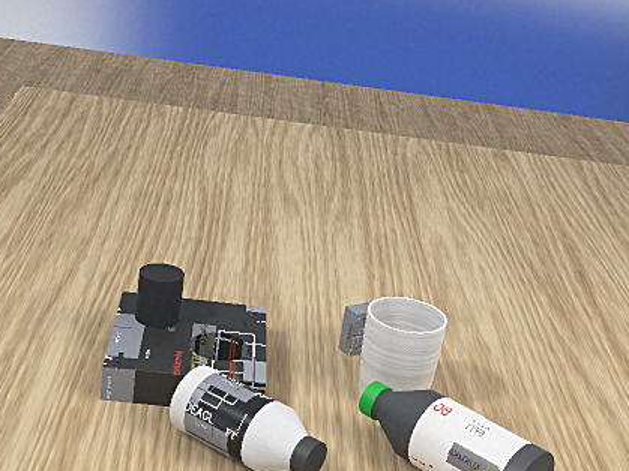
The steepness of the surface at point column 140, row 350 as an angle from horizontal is 0°.
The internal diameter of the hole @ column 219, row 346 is 5 centimetres.
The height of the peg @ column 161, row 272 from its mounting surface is 5 centimetres.
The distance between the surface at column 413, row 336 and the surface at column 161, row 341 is 22 centimetres.
